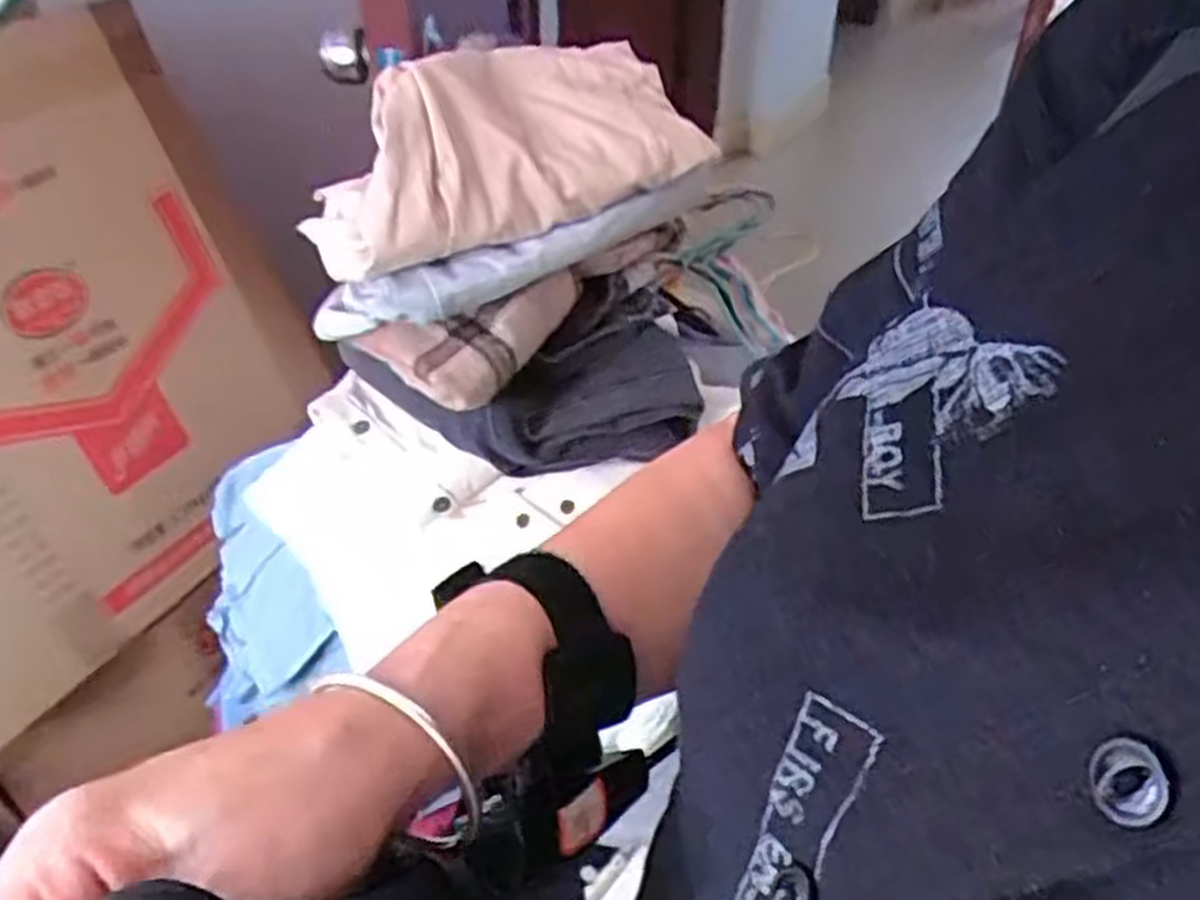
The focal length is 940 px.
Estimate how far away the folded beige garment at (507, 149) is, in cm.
61.9
